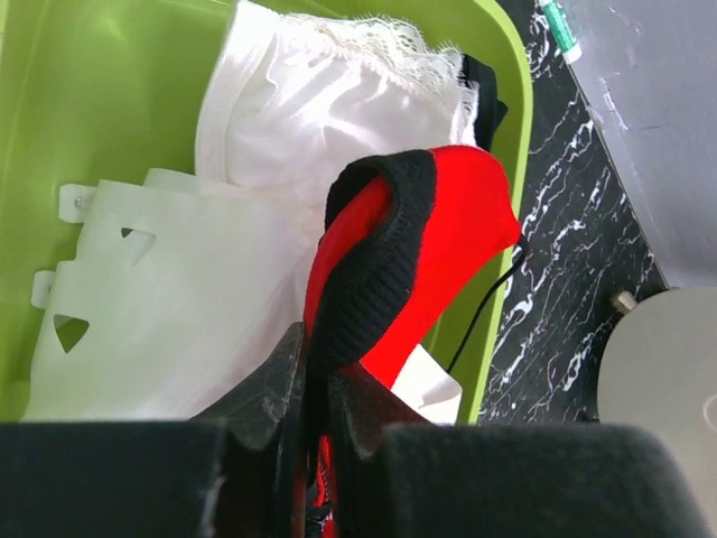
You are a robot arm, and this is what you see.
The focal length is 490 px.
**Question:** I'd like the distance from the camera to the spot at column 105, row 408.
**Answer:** The depth is 19 centimetres.

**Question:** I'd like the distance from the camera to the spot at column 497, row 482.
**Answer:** The depth is 3 centimetres.

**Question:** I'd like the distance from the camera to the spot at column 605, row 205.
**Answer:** The depth is 52 centimetres.

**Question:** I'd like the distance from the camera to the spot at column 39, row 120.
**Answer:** The depth is 21 centimetres.

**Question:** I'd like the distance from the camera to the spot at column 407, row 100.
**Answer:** The depth is 23 centimetres.

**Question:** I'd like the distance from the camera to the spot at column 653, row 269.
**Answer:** The depth is 60 centimetres.

